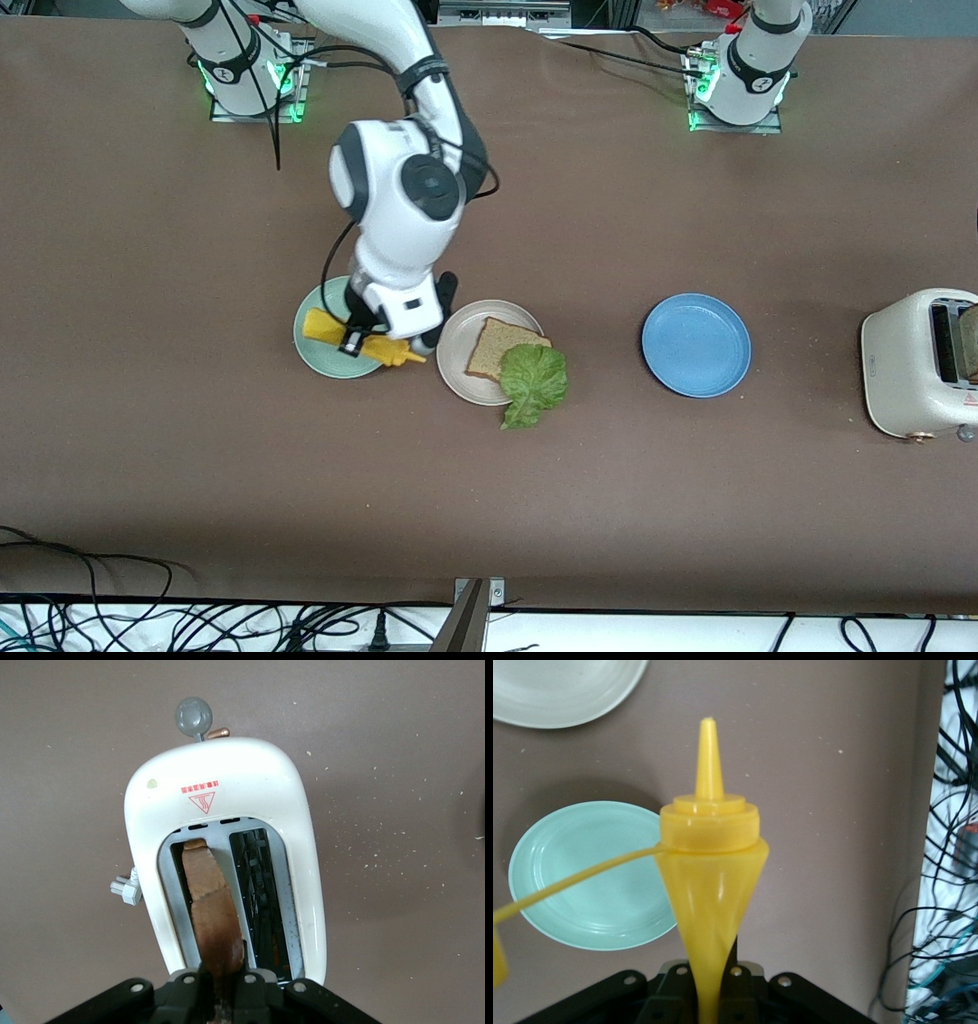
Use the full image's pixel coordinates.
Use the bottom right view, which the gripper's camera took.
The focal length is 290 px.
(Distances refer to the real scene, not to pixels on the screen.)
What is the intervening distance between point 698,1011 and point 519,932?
35.2cm

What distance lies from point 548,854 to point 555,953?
15.4cm

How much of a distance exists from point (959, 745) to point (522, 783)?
559 millimetres

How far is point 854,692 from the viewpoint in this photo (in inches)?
13.60

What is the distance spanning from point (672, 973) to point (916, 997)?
83.7 cm

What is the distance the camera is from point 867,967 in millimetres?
601

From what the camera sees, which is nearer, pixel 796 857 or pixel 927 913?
pixel 796 857

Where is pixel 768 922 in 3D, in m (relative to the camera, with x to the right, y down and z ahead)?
(0.049, 0.125, 0.467)

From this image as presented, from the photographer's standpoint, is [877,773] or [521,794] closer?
[521,794]

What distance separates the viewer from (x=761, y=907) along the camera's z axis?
17.63 inches

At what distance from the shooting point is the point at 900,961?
629 millimetres

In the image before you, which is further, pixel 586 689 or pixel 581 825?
pixel 581 825

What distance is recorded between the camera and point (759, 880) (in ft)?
1.396

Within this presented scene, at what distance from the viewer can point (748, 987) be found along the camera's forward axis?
0.353 ft

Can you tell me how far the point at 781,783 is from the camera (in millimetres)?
370

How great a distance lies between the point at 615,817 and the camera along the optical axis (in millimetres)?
316

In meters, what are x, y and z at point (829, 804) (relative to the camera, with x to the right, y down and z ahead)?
(0.126, -0.054, 0.404)
